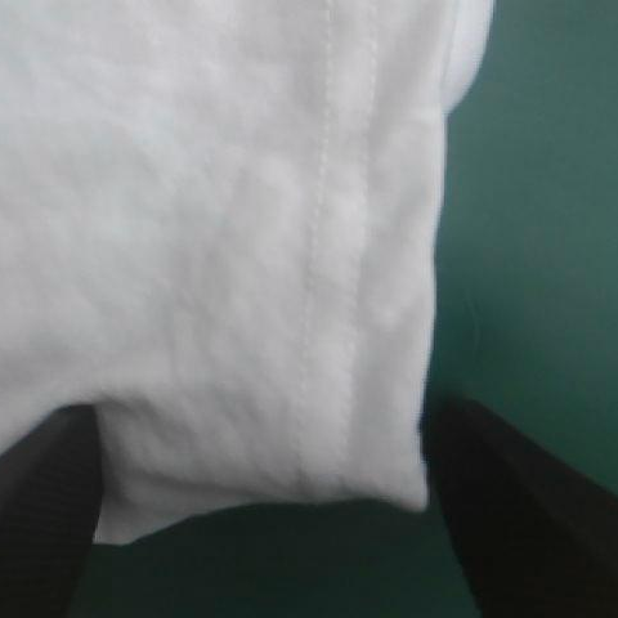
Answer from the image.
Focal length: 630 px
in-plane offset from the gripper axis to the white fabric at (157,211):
Left 1.9 cm, up 4.5 cm.
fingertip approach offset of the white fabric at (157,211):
0.6 cm.
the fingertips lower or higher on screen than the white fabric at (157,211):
Lower.
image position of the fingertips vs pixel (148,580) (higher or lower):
Higher.
